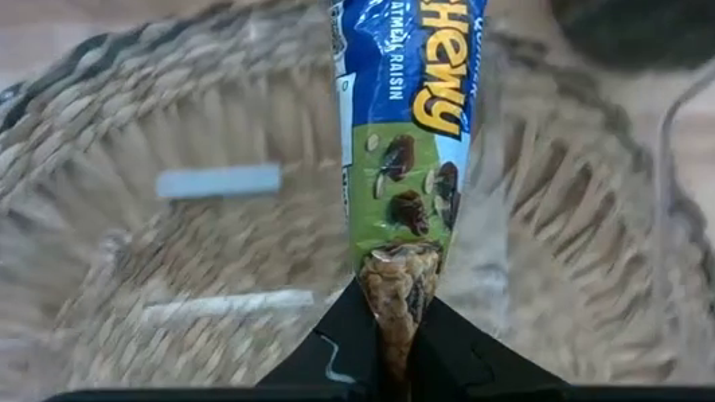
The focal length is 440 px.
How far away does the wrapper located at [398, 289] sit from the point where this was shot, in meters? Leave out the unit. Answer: 0.080
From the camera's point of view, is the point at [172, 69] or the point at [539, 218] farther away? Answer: point at [539, 218]
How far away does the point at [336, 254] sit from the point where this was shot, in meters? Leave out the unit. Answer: 0.171
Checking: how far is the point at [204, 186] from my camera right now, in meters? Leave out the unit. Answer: 0.161
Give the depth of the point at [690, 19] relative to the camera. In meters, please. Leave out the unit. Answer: 0.190
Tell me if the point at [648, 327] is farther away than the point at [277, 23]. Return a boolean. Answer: True
